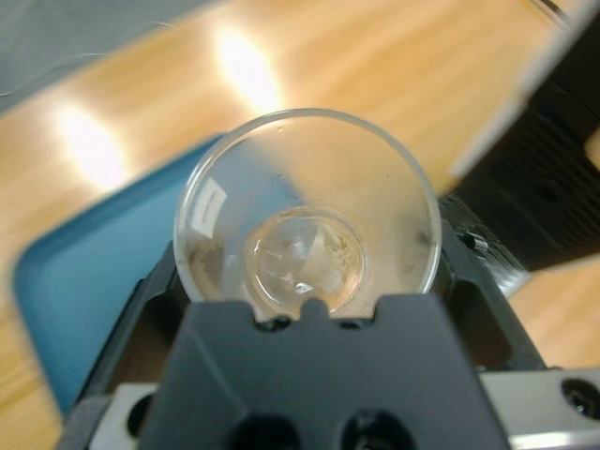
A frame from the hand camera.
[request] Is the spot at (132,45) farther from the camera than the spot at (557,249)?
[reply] yes
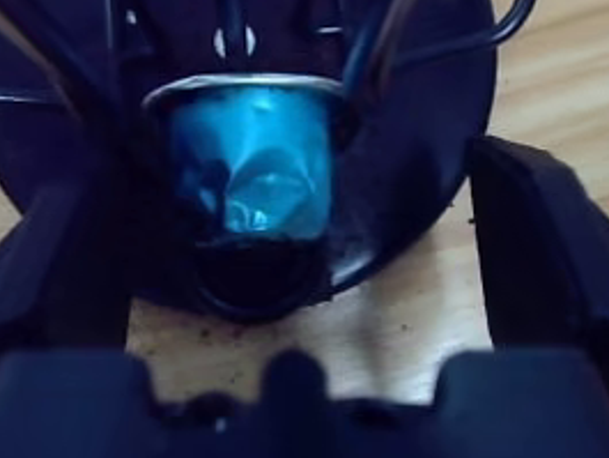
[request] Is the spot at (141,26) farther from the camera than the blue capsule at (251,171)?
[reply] yes
